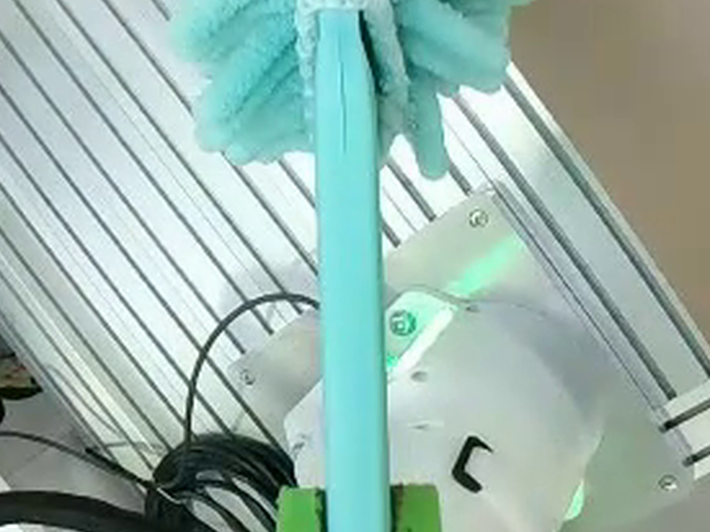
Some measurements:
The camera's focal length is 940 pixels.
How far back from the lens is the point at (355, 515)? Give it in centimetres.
~12.8 centimetres

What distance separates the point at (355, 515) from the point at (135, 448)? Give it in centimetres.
~65.0 centimetres

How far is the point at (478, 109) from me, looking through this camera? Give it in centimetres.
~53.7 centimetres

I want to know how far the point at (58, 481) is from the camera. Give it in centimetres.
~74.3 centimetres

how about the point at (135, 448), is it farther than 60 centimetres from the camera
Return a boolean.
true

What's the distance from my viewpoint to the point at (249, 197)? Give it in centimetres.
~61.4 centimetres

